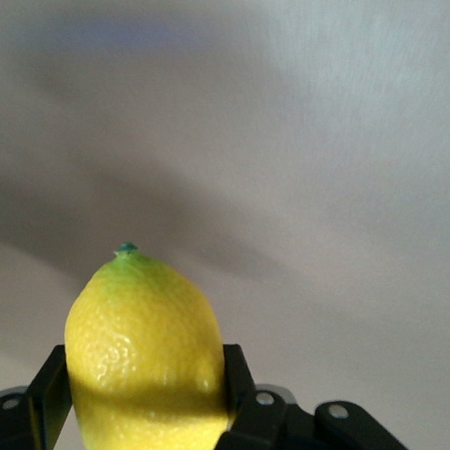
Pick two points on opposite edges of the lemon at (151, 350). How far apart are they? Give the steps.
Real size ≈ 5.5 cm
Edges: (66, 355), (222, 346)
Apparent size = √((222 − 66)² + (355 − 346)²) = 156 px
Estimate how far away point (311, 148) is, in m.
0.18
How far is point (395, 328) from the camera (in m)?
0.22
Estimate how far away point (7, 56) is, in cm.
17.9
